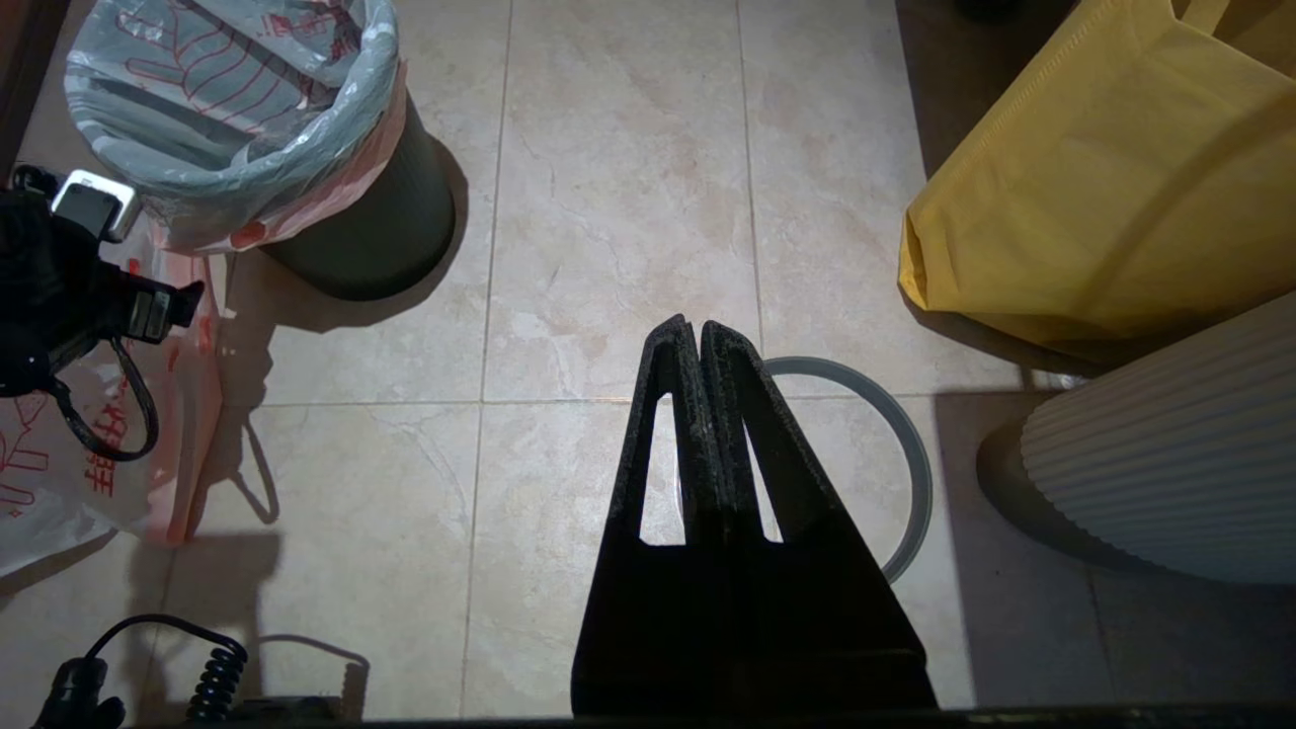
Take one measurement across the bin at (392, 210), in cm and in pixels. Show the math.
Real size: about 19.3 cm
Endpoints: (317, 289), (441, 160)
Size in the image = sqrt((441 - 317)^2 + (289 - 160)^2) = 179 px
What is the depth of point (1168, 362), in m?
0.446
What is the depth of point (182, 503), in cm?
64.4
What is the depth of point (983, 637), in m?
0.623
